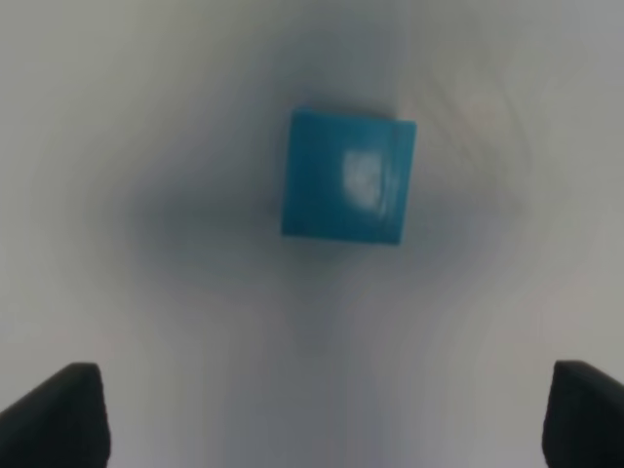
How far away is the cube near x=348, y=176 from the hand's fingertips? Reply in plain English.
It measures 86 mm.
